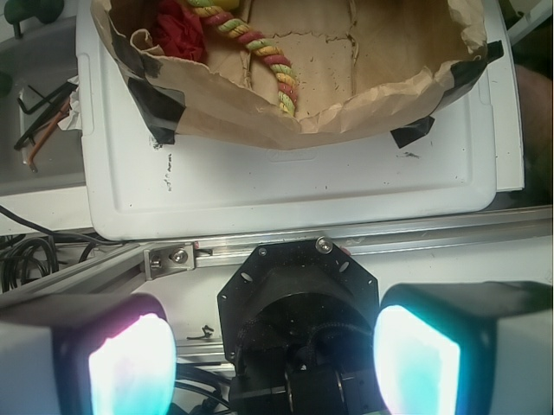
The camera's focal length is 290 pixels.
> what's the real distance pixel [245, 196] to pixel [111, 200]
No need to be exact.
6 inches
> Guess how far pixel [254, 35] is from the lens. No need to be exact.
10 inches.
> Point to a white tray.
[286, 186]
